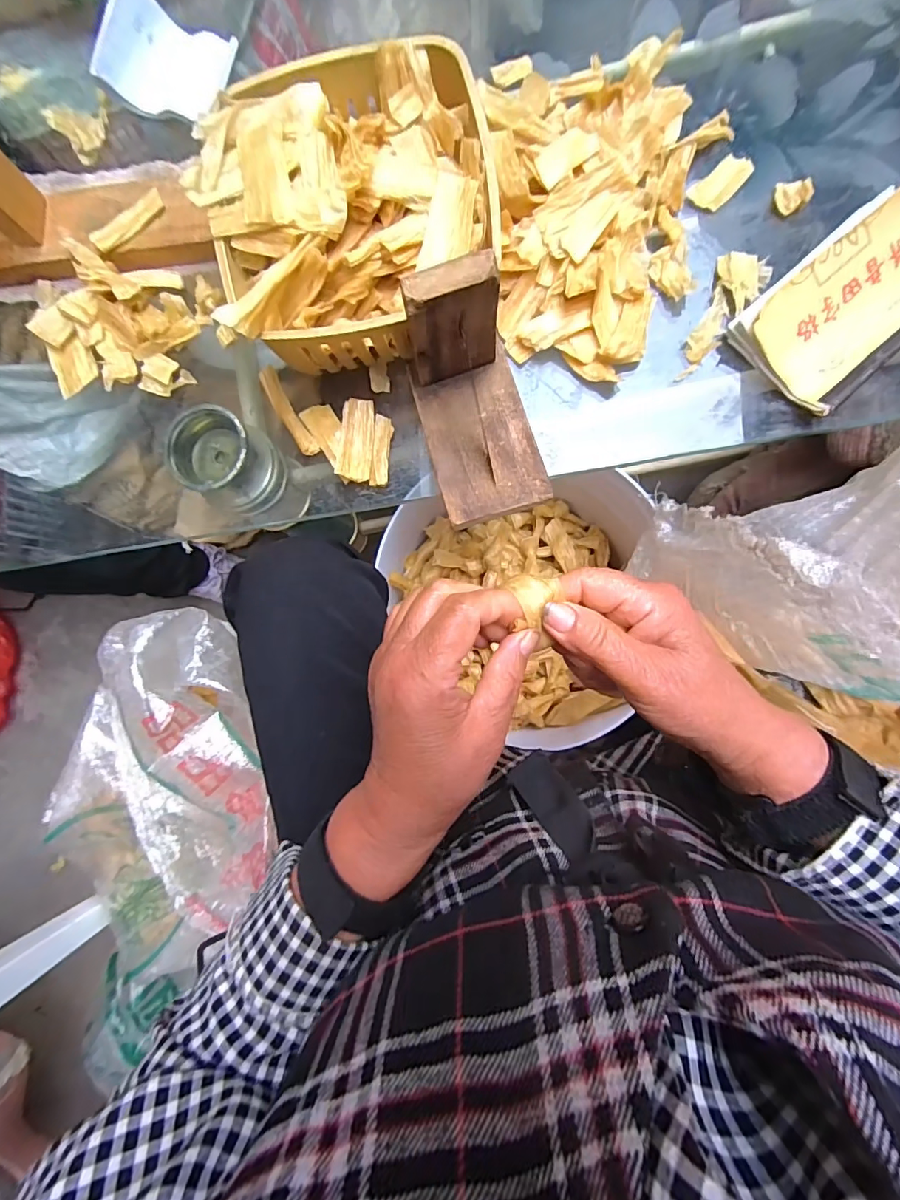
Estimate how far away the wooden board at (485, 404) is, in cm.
31.0
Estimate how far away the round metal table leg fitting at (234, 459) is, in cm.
43.1
